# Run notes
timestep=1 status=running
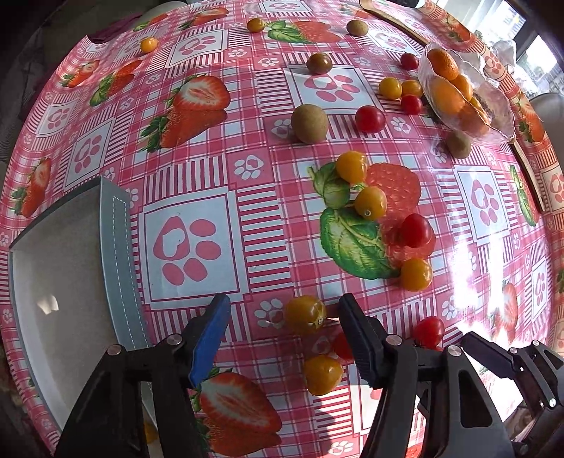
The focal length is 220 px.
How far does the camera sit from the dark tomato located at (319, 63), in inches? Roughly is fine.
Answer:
approx. 5 inches
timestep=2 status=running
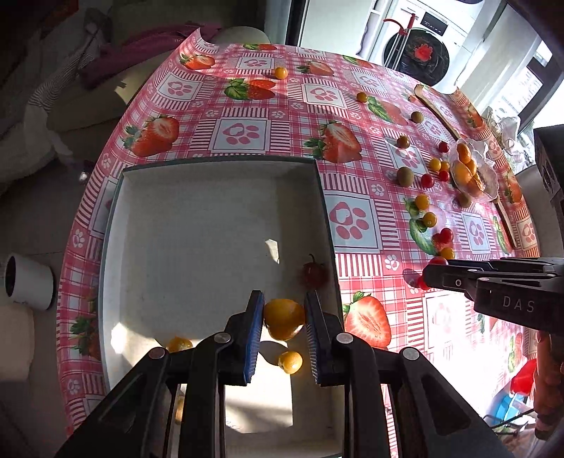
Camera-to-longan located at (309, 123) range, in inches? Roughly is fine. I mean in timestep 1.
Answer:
approx. 5 inches
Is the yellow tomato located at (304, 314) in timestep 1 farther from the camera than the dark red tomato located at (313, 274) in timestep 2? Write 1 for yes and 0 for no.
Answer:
0
